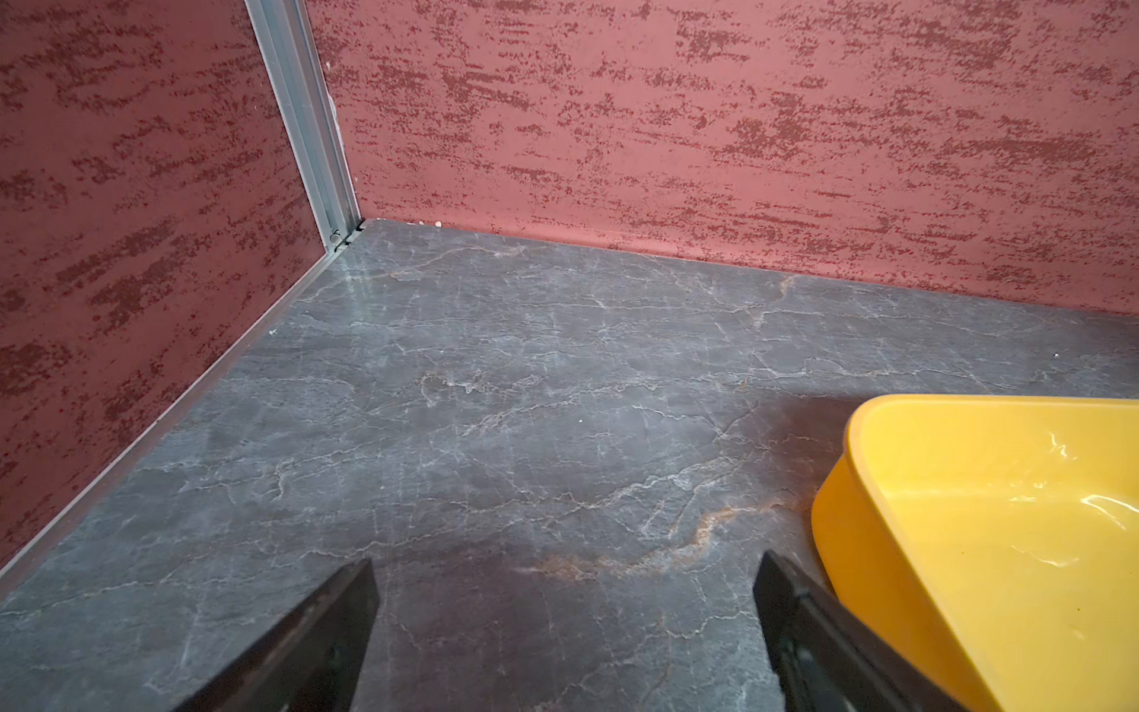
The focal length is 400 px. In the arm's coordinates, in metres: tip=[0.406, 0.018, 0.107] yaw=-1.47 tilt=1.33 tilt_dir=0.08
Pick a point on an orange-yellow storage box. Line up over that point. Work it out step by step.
Orange-yellow storage box: pixel (862, 531)
Where the gripper would land: (543, 689)
Offset right in the image ~ 0.130 m
Offset up in the image ~ 0.042 m
Image right, in the arm's axes = (cos(yaw), sin(yaw)) = (cos(-1.47), sin(-1.47)) = (0.101, -0.995)
Image up, in the arm's axes = (-sin(yaw), cos(yaw)) = (0.995, 0.101)
Move = offset right * image right + offset up * image up = 0.130 * (0.101, -0.995) + 0.042 * (0.995, 0.101) = (0.055, -0.125) m
Target = tip + move = (0.406, 0.018) + (0.055, -0.125) = (0.461, -0.107) m
Distance to move = sqrt(0.055**2 + (-0.125)**2) = 0.137 m
Already lined up (within 0.02 m)? 0.137 >= 0.02, so no
